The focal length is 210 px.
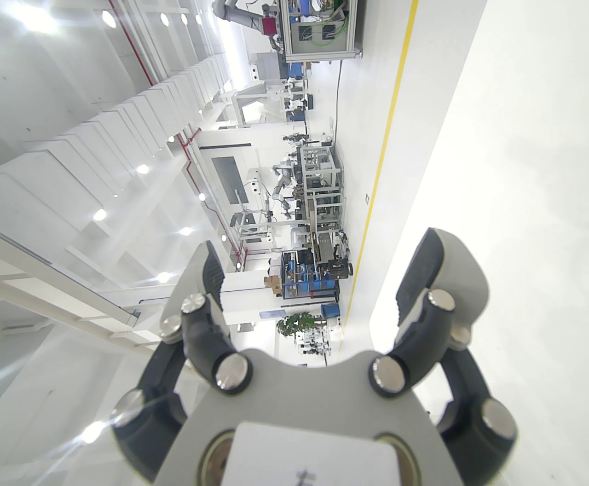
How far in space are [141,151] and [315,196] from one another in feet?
10.222

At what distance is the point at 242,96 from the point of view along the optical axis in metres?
5.305

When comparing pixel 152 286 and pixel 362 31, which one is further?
pixel 152 286

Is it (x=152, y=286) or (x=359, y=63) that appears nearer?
(x=359, y=63)

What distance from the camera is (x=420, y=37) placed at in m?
1.397

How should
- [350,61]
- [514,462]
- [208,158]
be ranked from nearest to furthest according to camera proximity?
1. [514,462]
2. [350,61]
3. [208,158]

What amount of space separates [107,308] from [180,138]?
4039 mm

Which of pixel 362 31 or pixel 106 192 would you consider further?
pixel 106 192

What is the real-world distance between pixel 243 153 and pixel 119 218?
340.0 cm

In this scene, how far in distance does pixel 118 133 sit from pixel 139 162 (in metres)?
0.481

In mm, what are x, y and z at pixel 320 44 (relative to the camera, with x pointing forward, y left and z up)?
(2393, -91, 2136)

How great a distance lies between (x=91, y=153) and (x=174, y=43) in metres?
3.247

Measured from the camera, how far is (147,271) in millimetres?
4571

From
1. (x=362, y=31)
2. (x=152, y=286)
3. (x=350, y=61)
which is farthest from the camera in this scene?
(x=152, y=286)

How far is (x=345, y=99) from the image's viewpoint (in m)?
3.243

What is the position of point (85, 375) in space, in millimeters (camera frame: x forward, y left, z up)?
(4005, 4453, -2912)

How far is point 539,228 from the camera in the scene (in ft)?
0.642

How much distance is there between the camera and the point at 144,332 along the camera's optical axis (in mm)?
5065

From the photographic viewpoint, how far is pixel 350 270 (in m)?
4.208

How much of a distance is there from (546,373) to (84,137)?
4.318 m

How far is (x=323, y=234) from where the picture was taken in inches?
195.37

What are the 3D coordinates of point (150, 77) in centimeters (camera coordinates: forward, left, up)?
(402.5, 318.1, 293.7)

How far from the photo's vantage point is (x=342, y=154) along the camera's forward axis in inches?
158.21
